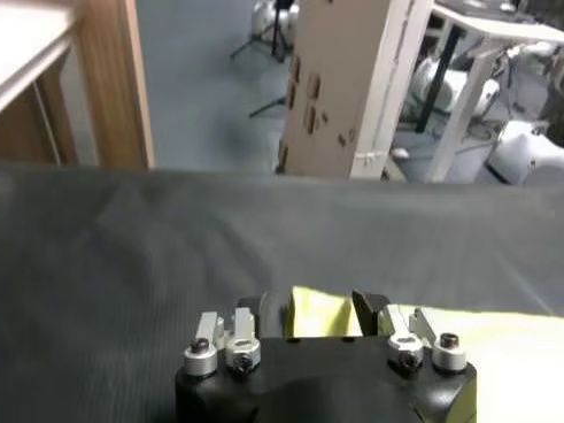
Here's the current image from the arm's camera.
Checking point <260, 274> against point <338, 170>, the farther from the camera turns out to be point <338, 170>.
The straight-line distance between point <260, 274> and point <296, 227> is six centimetres.
Point <146, 245> lies at roughly twenty-six centimetres from the camera.
In camera coordinates, point <296, 227> has a depth of twenty-nine centimetres.
Comparing how far point <40, 336> and point <426, 279> are from the camera, the nearer is point <40, 336>.
